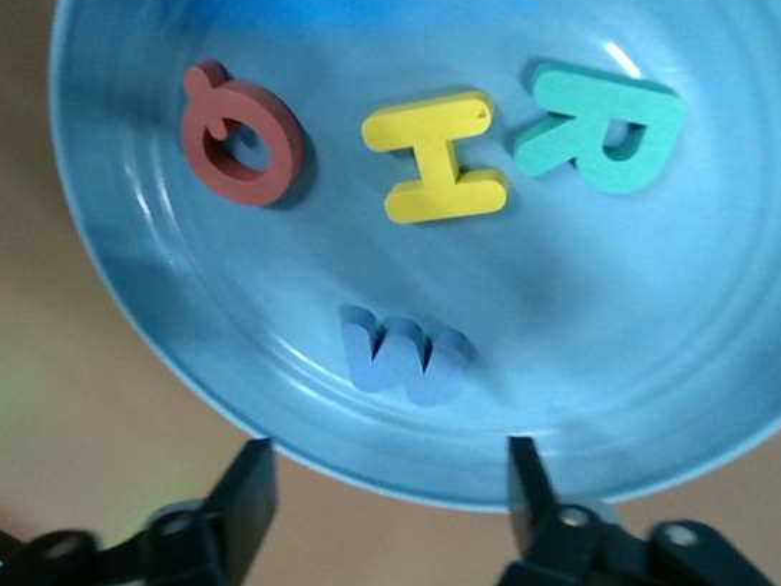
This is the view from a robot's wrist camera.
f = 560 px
Looking through the camera, the blue plate seen at (651, 328) is about 0.15 metres away.
In the wrist camera image, the vertical offset of the blue plate seen at (651, 328) from the gripper's pointing line is 0.04 metres up.
To reach the blue plate seen at (651, 328), the hand has to go right.
